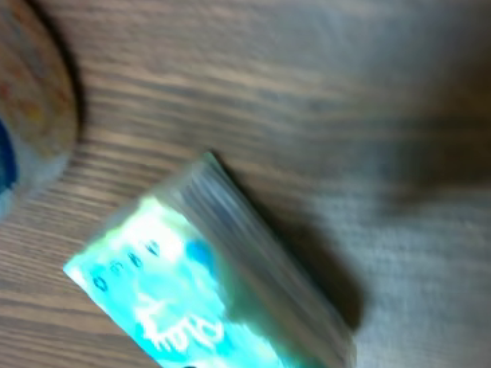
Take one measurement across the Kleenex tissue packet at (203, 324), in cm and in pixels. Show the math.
True size ≈ 4.8 cm
Opposite edges: (161, 365), (282, 250)
Apparent size = √((282 - 161)² + (365 - 250)²) = 167 px
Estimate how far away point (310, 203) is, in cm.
11.2
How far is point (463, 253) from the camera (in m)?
0.105
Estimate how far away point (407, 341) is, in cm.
12.8
